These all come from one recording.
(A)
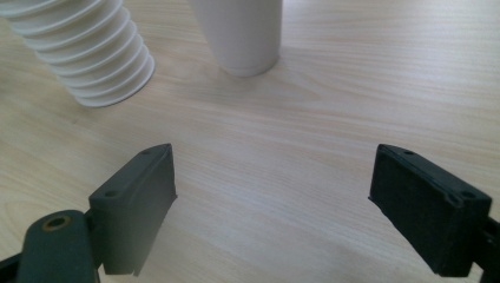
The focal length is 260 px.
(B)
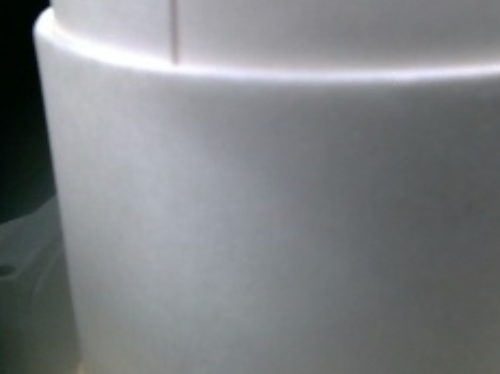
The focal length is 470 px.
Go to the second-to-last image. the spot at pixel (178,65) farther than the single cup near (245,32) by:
7.0 cm
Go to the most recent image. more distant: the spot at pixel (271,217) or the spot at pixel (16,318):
the spot at pixel (16,318)
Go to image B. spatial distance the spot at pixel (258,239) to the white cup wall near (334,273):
0.9 cm
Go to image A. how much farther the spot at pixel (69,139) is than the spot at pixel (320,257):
8.7 cm
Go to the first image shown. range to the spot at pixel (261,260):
14.0 cm
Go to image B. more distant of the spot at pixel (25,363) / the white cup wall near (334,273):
the spot at pixel (25,363)
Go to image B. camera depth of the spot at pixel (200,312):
5.4 cm
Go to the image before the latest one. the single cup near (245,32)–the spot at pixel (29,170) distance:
20.9 cm
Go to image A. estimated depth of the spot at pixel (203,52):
27.4 cm
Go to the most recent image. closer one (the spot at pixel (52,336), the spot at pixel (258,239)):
the spot at pixel (258,239)
